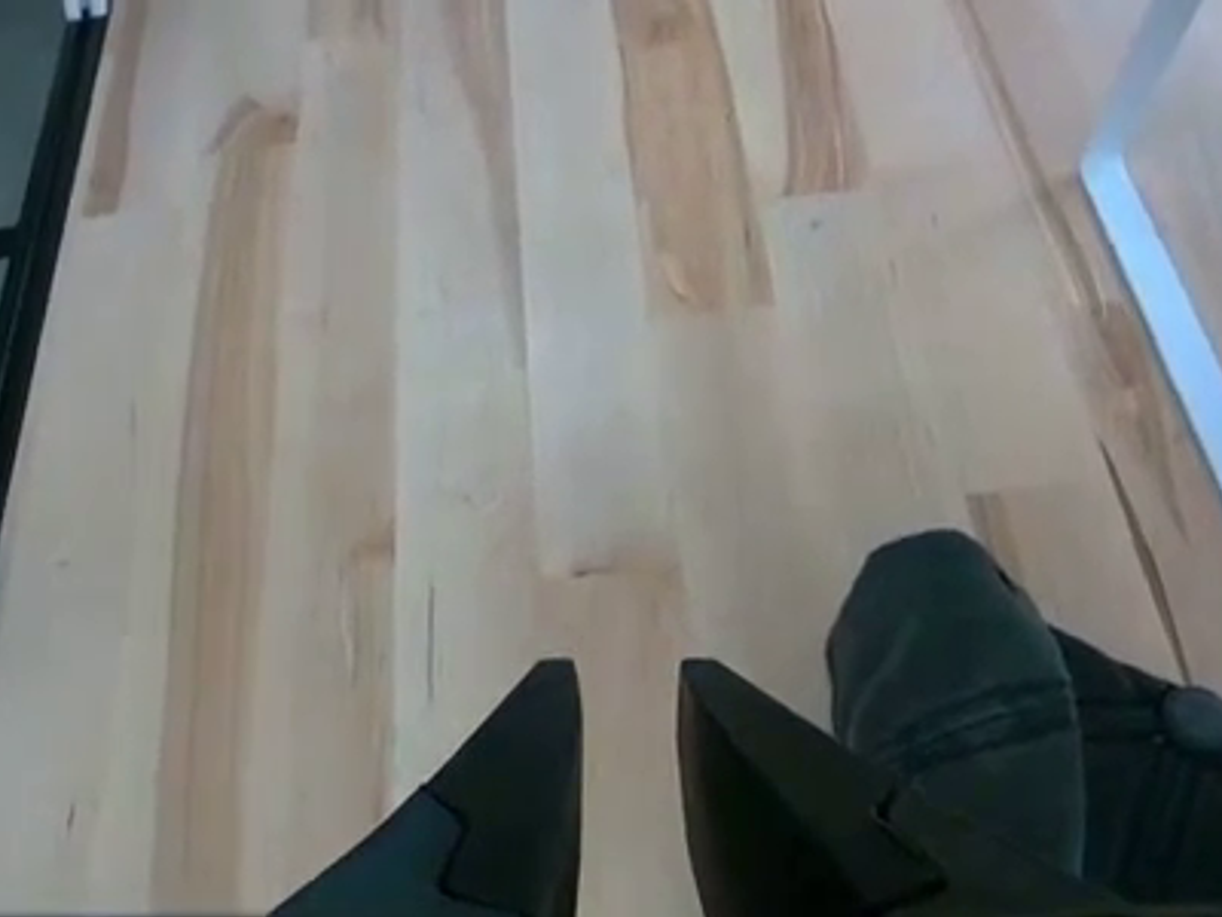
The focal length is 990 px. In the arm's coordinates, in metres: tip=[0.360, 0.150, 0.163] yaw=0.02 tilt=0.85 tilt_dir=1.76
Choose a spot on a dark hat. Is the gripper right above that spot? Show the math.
Dark hat: pixel (976, 689)
Going straight down, the gripper lands at: (721, 907)
Error right in the picture: about 0.062 m
Error up in the picture: about 0.040 m
Picture right, in the arm's axes = (cos(yaw), sin(yaw)) = (cos(0.02), sin(0.02)) = (1.000, 0.020)
Picture up, in the arm's axes = (-sin(yaw), cos(yaw)) = (-0.020, 1.000)
Move = error right * picture right + error up * picture up = 0.062 * (1.000, 0.020) + 0.040 * (-0.020, 1.000) = (0.061, 0.041) m
Goal = tip + move = (0.360, 0.150) + (0.061, 0.041) = (0.421, 0.191) m
Length of the move = sqrt(0.061^2 + 0.041^2) = 0.073 m
Lined up (within 0.02 m)? 0.073 >= 0.02, so no
